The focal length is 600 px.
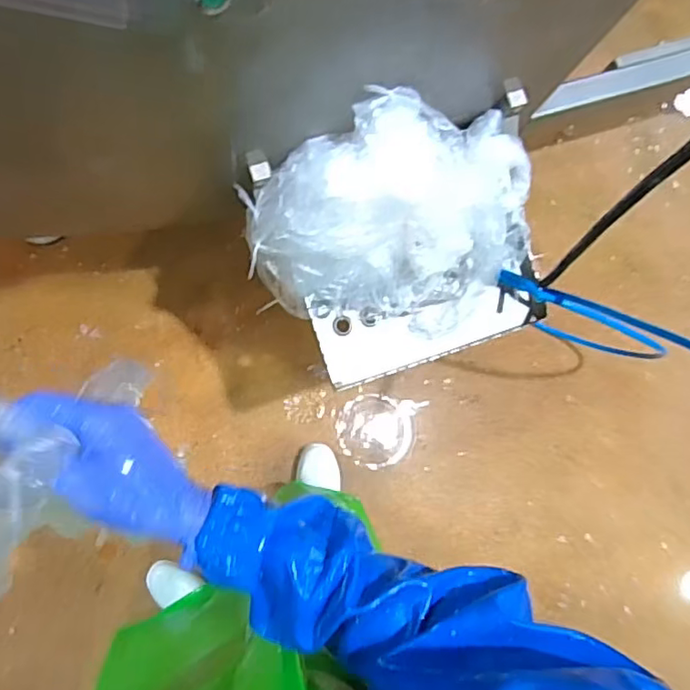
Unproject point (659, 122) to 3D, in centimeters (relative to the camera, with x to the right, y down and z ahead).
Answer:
(85.2, -59.9, 176.7)

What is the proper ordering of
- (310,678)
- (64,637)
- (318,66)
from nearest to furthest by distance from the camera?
(310,678)
(318,66)
(64,637)

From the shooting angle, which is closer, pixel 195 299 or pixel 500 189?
pixel 500 189

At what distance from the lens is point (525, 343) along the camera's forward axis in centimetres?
158.6

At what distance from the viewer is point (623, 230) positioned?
1.73 metres

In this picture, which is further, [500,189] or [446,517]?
[446,517]

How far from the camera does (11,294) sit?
1.31 metres

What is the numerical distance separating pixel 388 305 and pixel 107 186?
724 millimetres

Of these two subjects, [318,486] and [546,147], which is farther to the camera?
[546,147]

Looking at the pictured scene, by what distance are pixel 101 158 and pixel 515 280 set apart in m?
0.91

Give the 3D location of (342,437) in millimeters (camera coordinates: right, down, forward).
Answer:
(-10, 227, 1423)

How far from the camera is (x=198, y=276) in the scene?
1.37m

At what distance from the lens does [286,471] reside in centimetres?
138.1

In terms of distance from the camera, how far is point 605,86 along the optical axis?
146.5cm

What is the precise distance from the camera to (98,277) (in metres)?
1.34

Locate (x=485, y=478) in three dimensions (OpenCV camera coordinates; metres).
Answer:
(0.349, 0.340, 1.501)

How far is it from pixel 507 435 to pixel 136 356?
3.053ft

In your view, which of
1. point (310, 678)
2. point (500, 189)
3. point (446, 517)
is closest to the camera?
point (310, 678)

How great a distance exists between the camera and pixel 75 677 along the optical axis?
1.21 m

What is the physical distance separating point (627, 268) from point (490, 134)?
2.742 feet

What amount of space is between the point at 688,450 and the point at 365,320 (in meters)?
1.10

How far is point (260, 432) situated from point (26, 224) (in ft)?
2.31

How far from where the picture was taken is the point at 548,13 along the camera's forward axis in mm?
922
